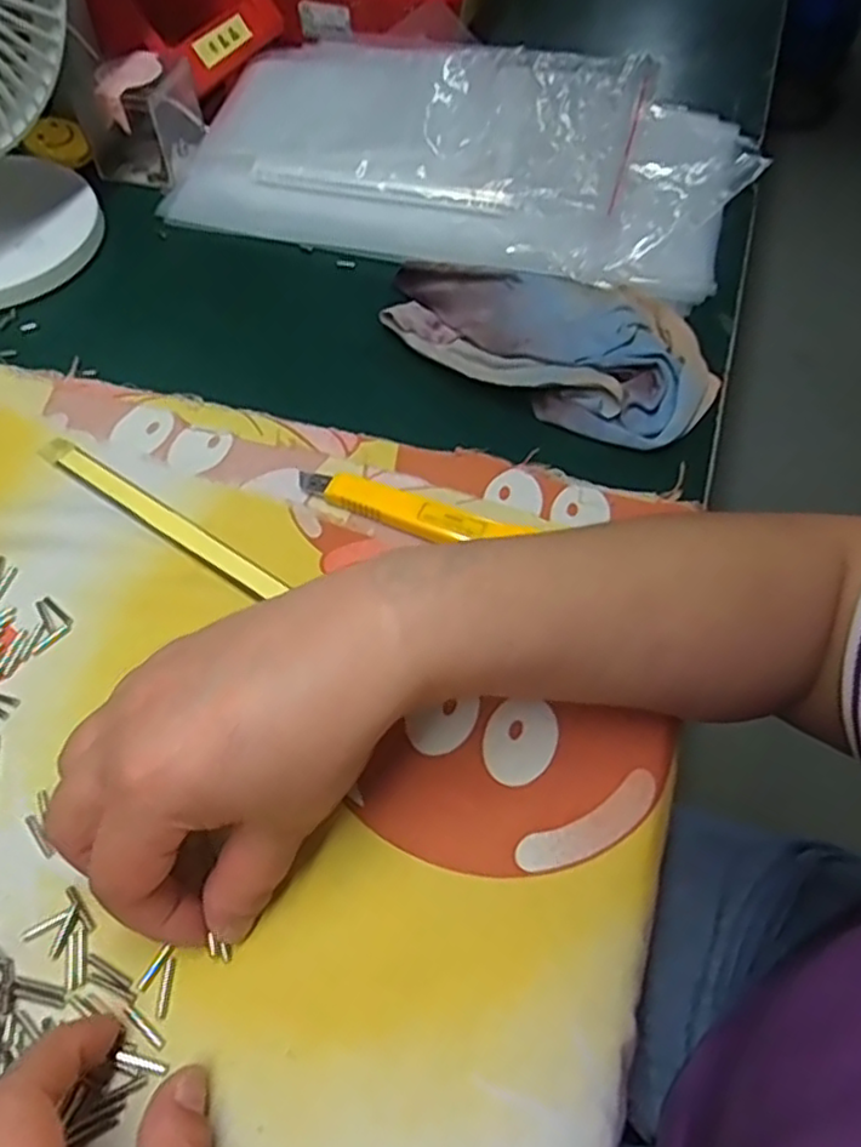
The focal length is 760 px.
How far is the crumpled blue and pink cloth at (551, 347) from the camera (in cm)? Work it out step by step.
Opposite edges: (396, 282), (715, 399)
Physical span ~ 18.3 cm
Span in pixels = sqrt((715 - 396)**2 + (399 - 282)**2) = 340 px
Depth = focal length * physical span / span in pixels = 760 * 18.3 / 340 = 40.9 cm
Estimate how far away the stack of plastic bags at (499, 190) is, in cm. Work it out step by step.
Opposite edges: (216, 113), (744, 190)
Physical span ~ 34.4 cm
Span in pixels = sqrt((744 - 216)**2 + (190 - 113)**2) = 534 px
Depth = focal length * physical span / span in pixels = 760 * 34.4 / 534 = 49.0 cm
